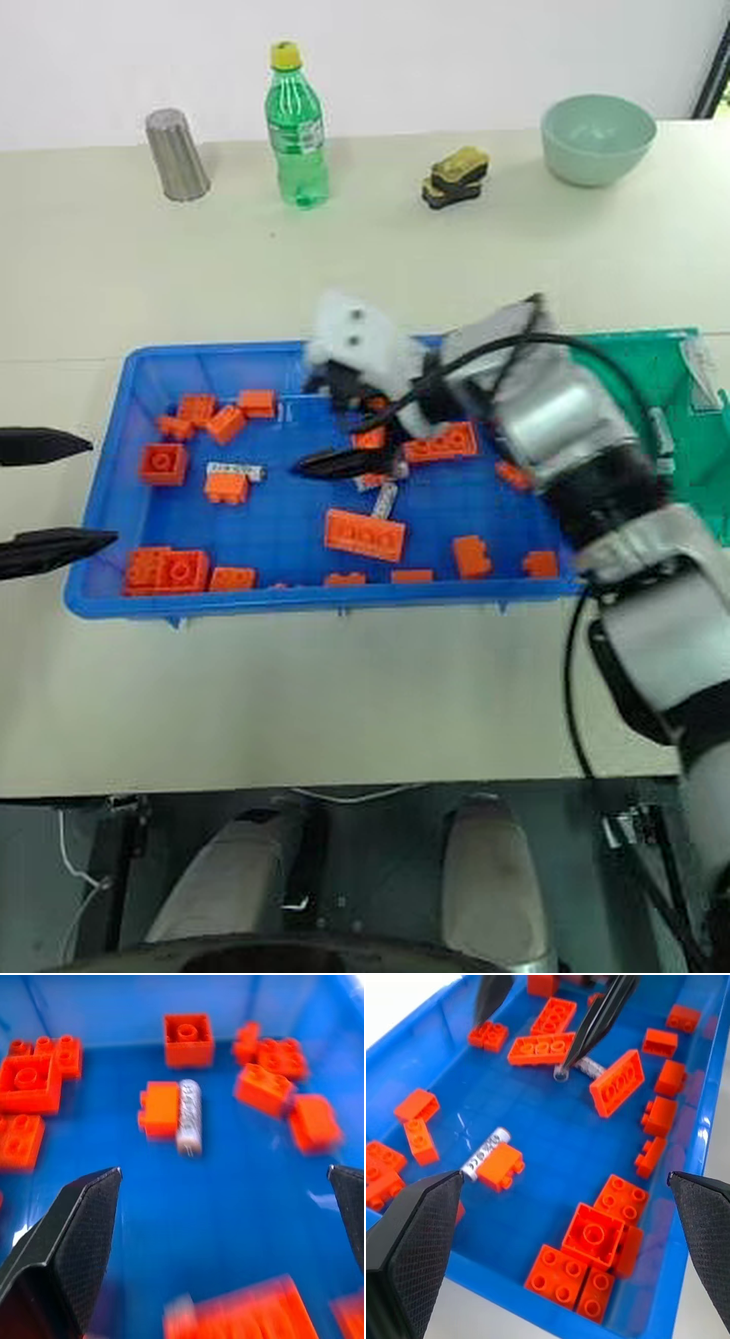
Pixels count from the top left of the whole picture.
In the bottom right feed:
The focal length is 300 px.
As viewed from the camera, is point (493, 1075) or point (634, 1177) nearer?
point (634, 1177)

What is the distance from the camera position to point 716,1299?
7.7cm

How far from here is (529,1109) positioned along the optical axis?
0.838 ft

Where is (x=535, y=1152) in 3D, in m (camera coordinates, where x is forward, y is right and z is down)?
(0.232, -0.009, -0.003)

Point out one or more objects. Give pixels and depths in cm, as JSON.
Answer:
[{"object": "orange brick", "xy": [616, 1082], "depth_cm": 25.3}]

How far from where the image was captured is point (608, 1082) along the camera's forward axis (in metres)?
0.250

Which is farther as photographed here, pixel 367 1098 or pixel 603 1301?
pixel 367 1098

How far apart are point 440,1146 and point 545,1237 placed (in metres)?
0.108

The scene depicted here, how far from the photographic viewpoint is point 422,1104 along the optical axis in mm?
232

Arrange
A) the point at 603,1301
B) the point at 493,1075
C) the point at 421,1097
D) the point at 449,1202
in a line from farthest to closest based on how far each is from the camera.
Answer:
the point at 493,1075 → the point at 421,1097 → the point at 603,1301 → the point at 449,1202

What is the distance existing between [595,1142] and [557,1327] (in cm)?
14.8

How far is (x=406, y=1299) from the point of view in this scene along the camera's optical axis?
6.0 centimetres

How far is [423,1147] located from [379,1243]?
0.529 ft

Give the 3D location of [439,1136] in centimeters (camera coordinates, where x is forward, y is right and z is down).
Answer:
(23.6, -8.7, -1.6)

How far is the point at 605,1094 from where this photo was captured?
0.808ft

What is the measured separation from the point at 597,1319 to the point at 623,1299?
1.8 centimetres

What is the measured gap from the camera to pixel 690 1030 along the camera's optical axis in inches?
12.31

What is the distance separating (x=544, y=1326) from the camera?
0.120m
